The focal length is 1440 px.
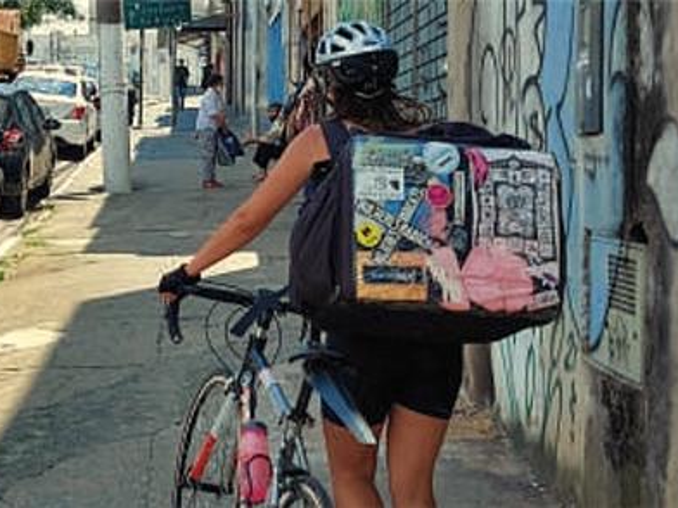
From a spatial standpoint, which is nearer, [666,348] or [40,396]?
[666,348]

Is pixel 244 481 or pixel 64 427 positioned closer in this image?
pixel 244 481

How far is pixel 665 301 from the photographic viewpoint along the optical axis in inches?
170

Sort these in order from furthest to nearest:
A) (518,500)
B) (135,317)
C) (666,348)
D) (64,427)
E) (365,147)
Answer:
1. (135,317)
2. (64,427)
3. (518,500)
4. (666,348)
5. (365,147)

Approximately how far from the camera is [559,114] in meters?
5.68

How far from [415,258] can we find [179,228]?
12025 mm

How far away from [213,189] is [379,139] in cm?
1624

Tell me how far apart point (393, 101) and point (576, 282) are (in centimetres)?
161

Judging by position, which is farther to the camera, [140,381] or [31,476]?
[140,381]

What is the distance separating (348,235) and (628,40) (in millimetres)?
1603

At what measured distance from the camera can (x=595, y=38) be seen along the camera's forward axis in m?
4.99

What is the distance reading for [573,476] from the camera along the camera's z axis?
5.43m

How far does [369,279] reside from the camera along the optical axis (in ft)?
11.5

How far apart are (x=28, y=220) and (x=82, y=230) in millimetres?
1760

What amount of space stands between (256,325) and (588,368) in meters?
1.49

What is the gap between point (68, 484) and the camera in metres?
6.19

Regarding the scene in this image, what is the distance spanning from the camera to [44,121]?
776 inches

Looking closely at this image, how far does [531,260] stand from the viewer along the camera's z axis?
3.59 m

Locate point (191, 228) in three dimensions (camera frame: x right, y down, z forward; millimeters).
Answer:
(-1584, -269, 15425)

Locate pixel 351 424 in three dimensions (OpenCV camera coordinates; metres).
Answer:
(0.03, 0.43, 3.67)

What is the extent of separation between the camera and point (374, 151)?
353 cm

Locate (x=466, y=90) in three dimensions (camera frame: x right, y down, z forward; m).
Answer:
(0.66, -0.85, 7.58)

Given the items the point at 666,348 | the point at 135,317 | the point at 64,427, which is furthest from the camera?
the point at 135,317
